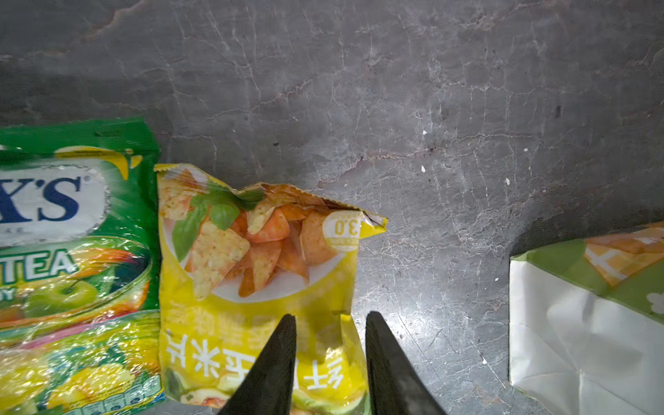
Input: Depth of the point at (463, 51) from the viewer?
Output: 16.4 centimeters
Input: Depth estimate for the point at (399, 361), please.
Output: 6.8 centimeters
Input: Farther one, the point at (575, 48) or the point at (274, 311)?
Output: the point at (575, 48)
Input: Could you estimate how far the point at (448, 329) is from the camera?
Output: 18.6 centimeters
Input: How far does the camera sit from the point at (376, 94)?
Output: 15.7 centimeters
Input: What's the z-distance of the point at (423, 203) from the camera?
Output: 17.0 centimeters
